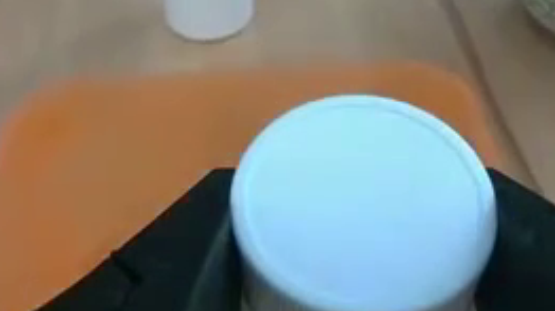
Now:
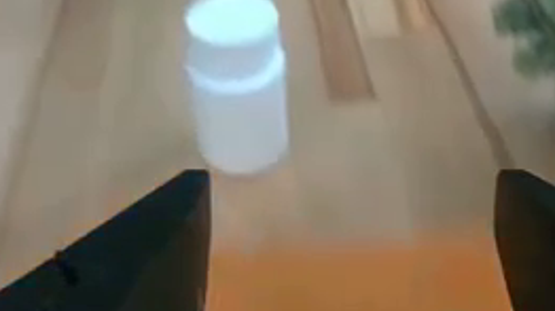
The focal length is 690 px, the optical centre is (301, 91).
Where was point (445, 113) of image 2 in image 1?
out of view
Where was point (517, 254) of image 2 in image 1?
on the gripper
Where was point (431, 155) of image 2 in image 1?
[391, 27]
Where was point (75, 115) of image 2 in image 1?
out of view
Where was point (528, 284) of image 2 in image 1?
on the gripper
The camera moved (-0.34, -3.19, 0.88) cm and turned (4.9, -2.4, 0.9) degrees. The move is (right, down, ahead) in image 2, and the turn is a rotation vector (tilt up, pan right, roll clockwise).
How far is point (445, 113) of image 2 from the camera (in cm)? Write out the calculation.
Same point in image 1: out of view, so can't triangulate
Depth: about 32.9 cm
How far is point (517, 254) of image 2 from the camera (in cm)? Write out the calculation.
Same point in image 1: it moves with the camera, so can't triangulate
Depth: about 9.9 cm
